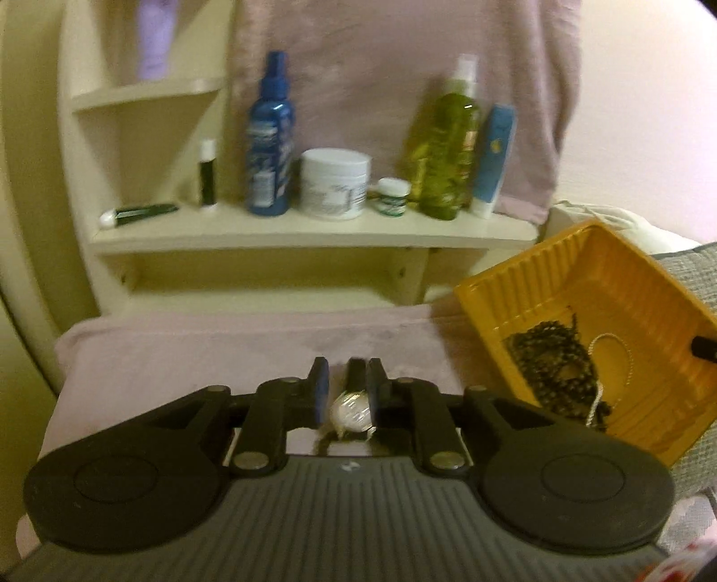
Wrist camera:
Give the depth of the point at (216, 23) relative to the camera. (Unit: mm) 228 millimeters
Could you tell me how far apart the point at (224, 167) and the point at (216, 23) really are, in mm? 154 millimeters
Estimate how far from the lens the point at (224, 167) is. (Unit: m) 0.308 meters
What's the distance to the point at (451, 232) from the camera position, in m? 0.321 meters
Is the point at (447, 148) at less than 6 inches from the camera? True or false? false
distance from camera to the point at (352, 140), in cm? 31.7 centimeters
